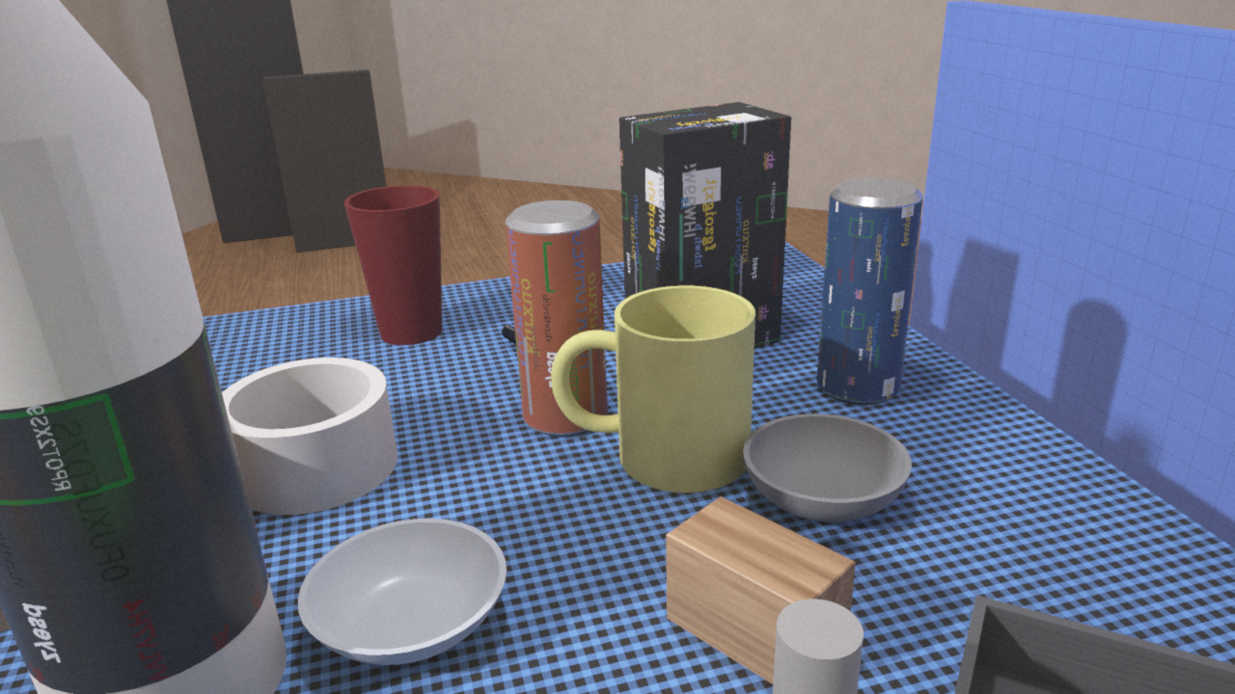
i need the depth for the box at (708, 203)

~58.0 centimeters.

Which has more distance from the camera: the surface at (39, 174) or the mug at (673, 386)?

The mug at (673, 386).

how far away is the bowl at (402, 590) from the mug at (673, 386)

~16.4 centimeters.

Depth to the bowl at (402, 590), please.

~41.6 centimeters.

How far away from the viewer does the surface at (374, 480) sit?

~49.9 centimeters.

